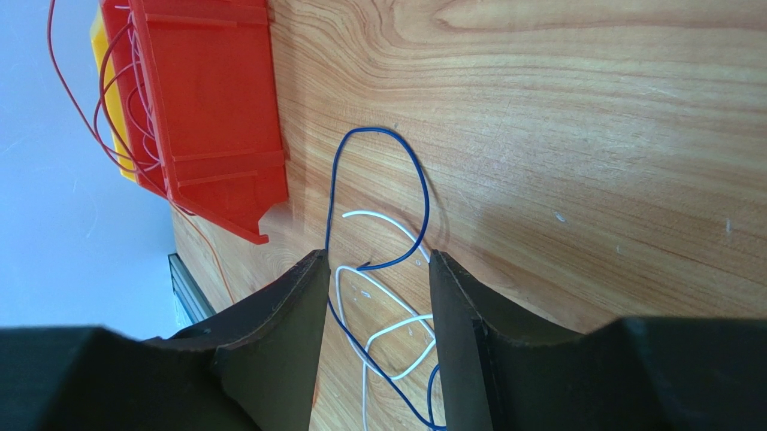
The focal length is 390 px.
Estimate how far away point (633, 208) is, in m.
0.109
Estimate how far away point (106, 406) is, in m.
0.036
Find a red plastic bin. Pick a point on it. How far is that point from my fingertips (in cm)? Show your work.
Where the fingertips would meet: at (376, 258), depth ~ 14.9 cm
Red plastic bin: at (204, 36), depth ~ 22.7 cm
Ahead = object depth - fingertip depth = 22.7 - 14.9 = 7.8 cm
Right of the fingertips ~ -10.3 cm
Down from the fingertips ~ -12.3 cm
Total distance = sqrt(ahead**2 + right**2 + down**2) = sqrt(7.8**2 + (-10.3)**2 + (-12.3)**2) = 17.8 cm
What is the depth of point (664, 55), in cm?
9.7
